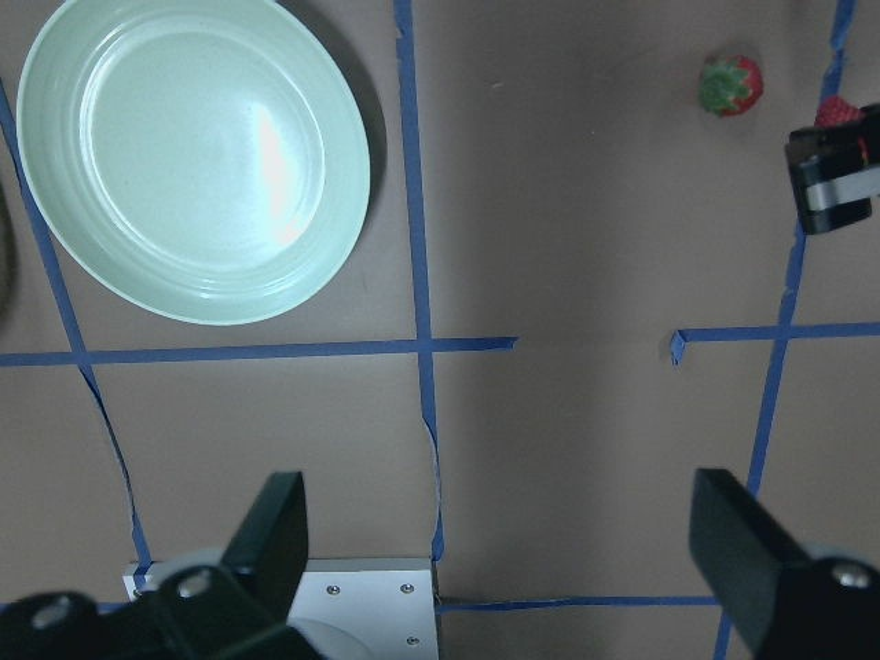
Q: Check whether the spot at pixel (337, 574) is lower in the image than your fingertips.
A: yes
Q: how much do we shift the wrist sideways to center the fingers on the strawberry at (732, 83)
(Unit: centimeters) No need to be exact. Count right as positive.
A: +13
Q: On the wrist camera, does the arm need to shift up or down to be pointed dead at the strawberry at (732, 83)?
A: up
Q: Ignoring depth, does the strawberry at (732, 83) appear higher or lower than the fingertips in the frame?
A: higher
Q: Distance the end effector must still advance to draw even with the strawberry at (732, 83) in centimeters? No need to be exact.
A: 21
